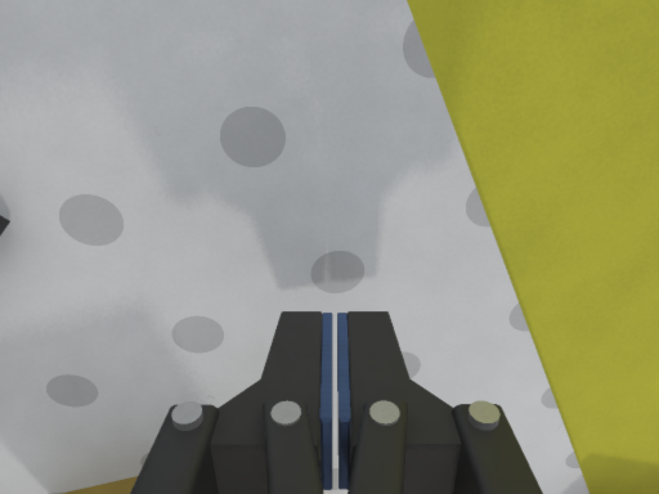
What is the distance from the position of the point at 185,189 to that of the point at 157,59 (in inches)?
0.98

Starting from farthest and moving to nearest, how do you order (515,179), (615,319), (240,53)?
(615,319) → (515,179) → (240,53)

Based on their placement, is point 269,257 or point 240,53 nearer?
point 240,53

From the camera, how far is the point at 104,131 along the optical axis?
9.7 cm

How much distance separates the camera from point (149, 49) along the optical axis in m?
0.09

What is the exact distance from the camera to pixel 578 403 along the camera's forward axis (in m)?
0.16

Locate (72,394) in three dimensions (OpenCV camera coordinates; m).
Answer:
(-0.064, 0.037, 0.135)

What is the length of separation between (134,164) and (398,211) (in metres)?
0.05

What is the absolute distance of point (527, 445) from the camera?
168mm

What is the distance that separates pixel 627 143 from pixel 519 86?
29 mm

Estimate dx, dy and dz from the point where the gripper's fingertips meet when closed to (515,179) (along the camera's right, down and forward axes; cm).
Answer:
(3.8, -3.5, 0.1)

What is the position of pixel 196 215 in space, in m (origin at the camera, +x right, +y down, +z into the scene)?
(-0.027, -0.006, 0.108)

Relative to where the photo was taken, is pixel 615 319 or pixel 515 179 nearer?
pixel 515 179

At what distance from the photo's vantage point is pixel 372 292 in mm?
125

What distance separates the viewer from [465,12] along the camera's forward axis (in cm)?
9.4

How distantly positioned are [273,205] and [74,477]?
0.11 meters

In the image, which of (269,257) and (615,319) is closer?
(269,257)

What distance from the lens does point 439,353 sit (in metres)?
0.14

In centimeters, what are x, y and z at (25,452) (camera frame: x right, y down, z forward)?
(-8.2, 5.6, 14.6)

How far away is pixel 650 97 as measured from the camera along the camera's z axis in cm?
10.6

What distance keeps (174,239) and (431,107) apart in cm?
5.8

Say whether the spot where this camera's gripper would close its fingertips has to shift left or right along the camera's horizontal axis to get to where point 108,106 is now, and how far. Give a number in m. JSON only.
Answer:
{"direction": "left", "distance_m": 0.040}

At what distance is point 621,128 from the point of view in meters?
0.11

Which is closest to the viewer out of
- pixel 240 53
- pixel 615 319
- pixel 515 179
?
pixel 240 53

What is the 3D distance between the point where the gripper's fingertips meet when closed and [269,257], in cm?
2.3

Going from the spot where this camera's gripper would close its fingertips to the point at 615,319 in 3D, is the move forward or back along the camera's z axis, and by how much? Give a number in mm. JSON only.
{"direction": "forward", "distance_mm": 30}

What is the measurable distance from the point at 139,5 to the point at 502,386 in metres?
0.13
